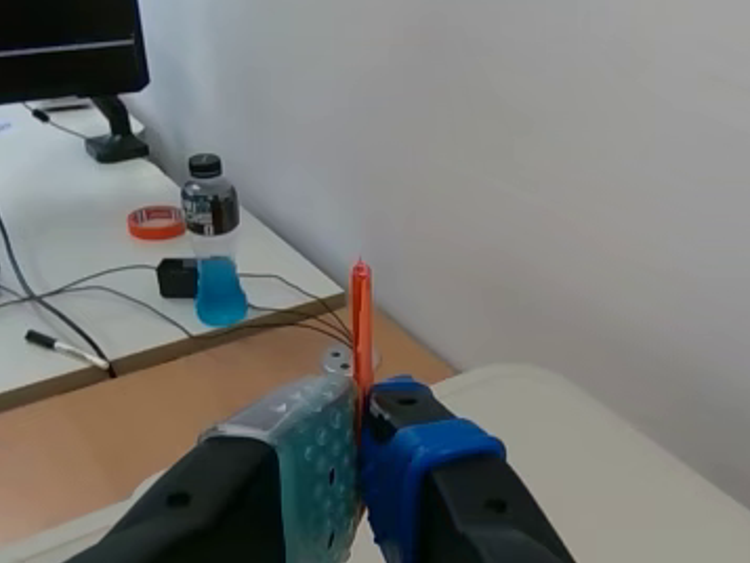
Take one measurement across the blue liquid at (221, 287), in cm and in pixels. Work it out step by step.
Physical span ≈ 9.1 cm
Endpoints: (221, 257), (221, 324)
Apparent span = 324 - 257 = 67 px
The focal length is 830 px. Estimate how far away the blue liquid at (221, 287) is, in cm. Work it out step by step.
Depth = focal length × physical span / apparent span = 830 × 9.1 / 67 = 112.7 cm
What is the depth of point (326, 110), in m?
1.13
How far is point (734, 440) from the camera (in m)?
0.75
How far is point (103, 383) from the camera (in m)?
1.01
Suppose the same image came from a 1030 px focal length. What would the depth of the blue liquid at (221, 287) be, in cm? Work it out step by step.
Depth = focal length × physical span / apparent span = 1030 × 9.1 / 67 = 139.9 cm
